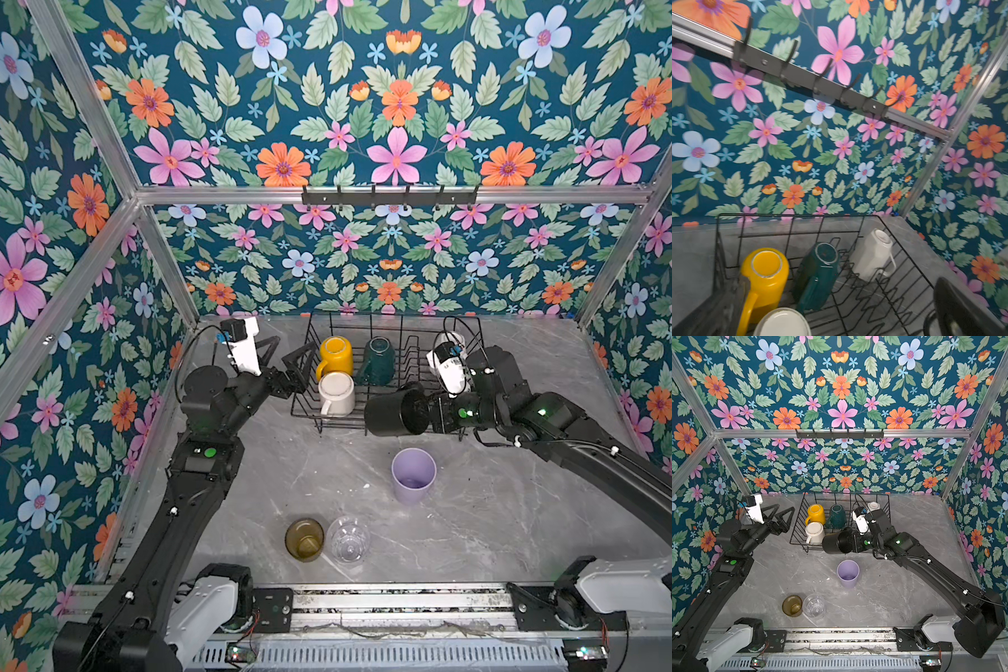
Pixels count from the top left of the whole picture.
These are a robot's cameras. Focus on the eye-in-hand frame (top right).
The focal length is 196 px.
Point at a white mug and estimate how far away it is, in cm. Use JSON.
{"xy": [873, 255], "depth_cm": 48.2}
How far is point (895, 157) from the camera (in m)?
0.77
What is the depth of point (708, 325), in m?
0.07
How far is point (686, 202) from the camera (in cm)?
47.1
